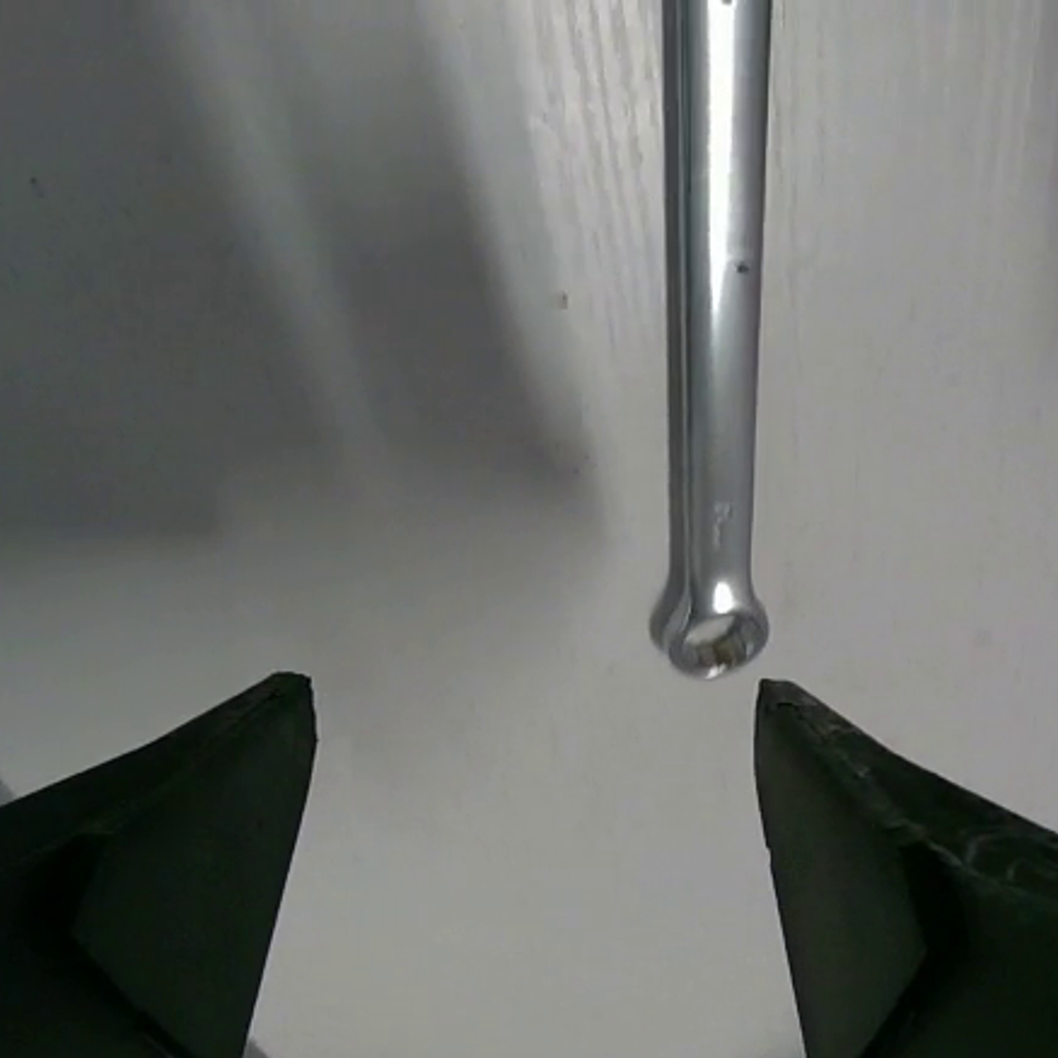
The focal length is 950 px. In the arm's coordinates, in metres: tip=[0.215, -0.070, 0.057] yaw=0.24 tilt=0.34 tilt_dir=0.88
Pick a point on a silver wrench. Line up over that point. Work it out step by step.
Silver wrench: pixel (713, 629)
Spot straight below the gripper: (472, 528)
Offset right in the picture ≈ 0.053 m
Offset up in the picture ≈ -0.036 m
Picture right, in the arm's axes = (cos(yaw), sin(yaw)) = (cos(0.24), sin(0.24)) = (0.971, 0.238)
Picture up, in the arm's axes = (-sin(yaw), cos(yaw)) = (-0.238, 0.971)
Move = offset right * picture right + offset up * picture up = 0.053 * (0.971, 0.238) + (-0.036) * (-0.238, 0.971) = (0.060, -0.022) m
Target = tip + move = (0.215, -0.070) + (0.060, -0.022) = (0.275, -0.092) m
Length of the move = sqrt(0.060^2 + (-0.022)^2) = 0.064 m
Lined up already (within 0.02 m)? 0.064 >= 0.02, so no
